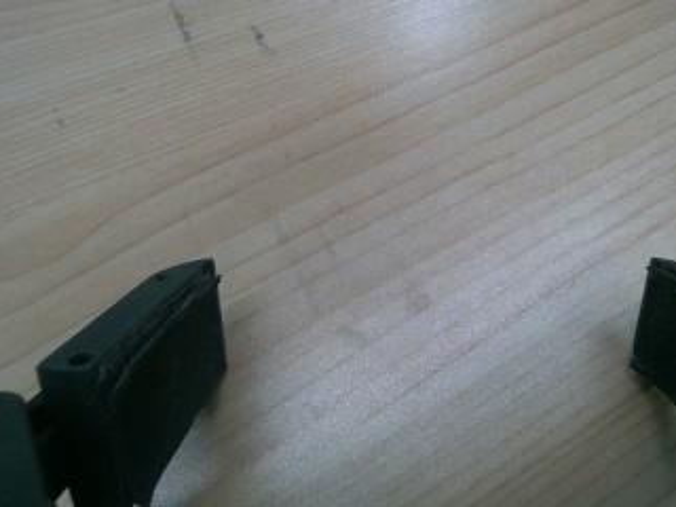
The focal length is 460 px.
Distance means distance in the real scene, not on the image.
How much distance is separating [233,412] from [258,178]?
0.194ft

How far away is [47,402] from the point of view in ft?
0.189

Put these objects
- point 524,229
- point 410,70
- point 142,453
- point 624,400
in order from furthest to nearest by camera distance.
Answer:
point 410,70, point 524,229, point 624,400, point 142,453

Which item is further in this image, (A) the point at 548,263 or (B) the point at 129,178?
(B) the point at 129,178

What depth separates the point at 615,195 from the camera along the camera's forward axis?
0.110 m

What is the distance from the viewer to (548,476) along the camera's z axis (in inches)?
3.30

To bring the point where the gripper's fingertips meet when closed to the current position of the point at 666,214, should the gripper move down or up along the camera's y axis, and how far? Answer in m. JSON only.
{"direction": "up", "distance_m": 0.017}

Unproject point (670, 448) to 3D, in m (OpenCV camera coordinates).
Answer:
(0.065, 0.038, 0.083)

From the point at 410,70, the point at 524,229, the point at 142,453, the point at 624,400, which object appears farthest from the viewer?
the point at 410,70

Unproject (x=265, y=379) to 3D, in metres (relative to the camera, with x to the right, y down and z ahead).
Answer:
(-0.015, 0.027, 0.099)

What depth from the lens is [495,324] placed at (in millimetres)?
99

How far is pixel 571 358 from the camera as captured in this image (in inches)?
3.68

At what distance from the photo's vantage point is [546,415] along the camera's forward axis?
0.089 metres

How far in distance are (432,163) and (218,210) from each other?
0.186 ft

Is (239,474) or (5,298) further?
(5,298)

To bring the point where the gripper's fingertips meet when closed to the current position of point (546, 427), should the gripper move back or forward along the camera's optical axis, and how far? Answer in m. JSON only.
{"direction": "back", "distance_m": 0.024}

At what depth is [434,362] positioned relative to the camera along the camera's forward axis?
3.79 inches

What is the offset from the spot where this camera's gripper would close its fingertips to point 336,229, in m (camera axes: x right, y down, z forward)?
(-0.020, -0.014, 0.002)

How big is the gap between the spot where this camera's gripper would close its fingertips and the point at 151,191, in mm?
74

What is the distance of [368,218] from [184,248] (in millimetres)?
46

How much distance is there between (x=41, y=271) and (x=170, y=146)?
4.5 centimetres

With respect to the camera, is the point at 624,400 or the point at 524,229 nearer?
the point at 624,400

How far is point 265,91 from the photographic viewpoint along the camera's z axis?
138mm

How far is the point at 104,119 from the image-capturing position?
0.454ft

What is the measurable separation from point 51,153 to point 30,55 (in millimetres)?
44

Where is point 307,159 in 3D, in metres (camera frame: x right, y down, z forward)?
(-0.008, -0.025, 0.125)

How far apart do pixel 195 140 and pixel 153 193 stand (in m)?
0.019
